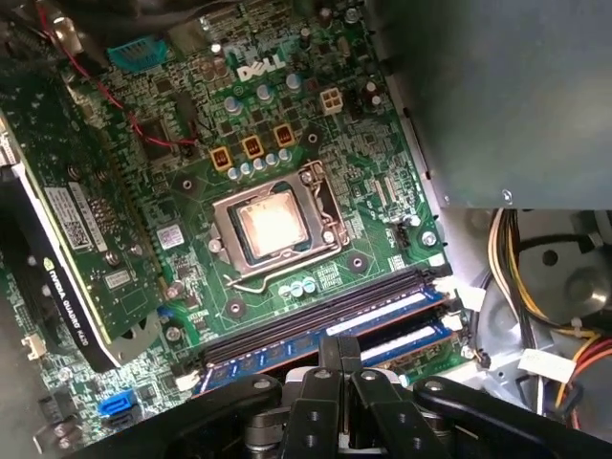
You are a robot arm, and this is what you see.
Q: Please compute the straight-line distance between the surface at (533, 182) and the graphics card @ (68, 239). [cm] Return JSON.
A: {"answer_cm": 17.3}
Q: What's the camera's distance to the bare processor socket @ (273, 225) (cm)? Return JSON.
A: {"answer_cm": 21.0}
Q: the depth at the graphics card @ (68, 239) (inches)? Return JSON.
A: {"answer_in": 5.7}
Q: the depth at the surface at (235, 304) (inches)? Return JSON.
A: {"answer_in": 8.5}
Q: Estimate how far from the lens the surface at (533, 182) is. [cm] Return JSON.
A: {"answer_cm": 13.2}
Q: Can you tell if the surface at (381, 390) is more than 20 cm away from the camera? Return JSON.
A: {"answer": false}
